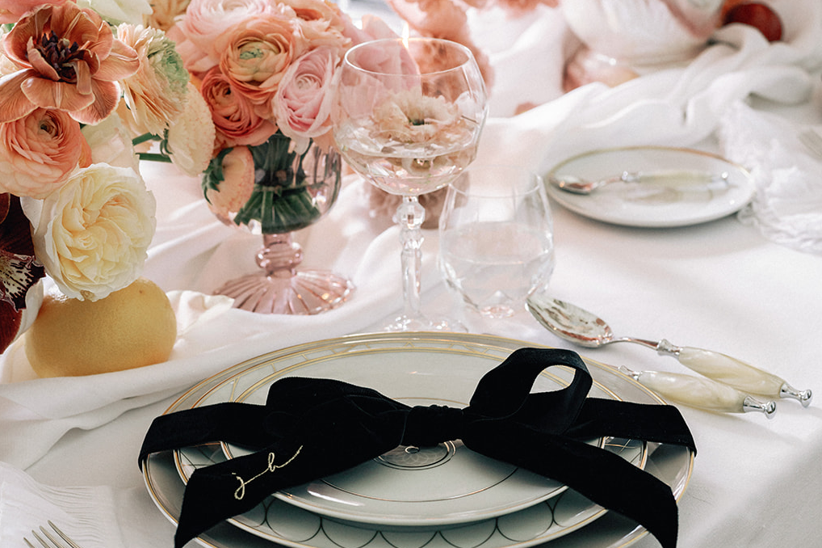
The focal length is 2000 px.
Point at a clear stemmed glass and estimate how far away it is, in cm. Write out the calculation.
Position in the image: (408, 135)
Edge pixels: (408, 41), (412, 329)
Span in the image = √((412 − 408)² + (329 − 41)²) = 288 px
Actual span ≈ 18.4 cm
Depth = focal length × actual span / span in the image = 2000 × 18.4 / 288 = 127.8 cm
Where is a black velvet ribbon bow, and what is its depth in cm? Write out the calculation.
Position in the image: (387, 423)
Edge pixels: (143, 442), (689, 435)
Span in the image = √((689 − 143)² + (442 − 435)²) = 546 px
Actual span ≈ 30.5 cm
Depth = focal length × actual span / span in the image = 2000 × 30.5 / 546 = 111.7 cm
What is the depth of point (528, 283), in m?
1.325
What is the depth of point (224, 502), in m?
1.077
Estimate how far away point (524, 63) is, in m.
1.782
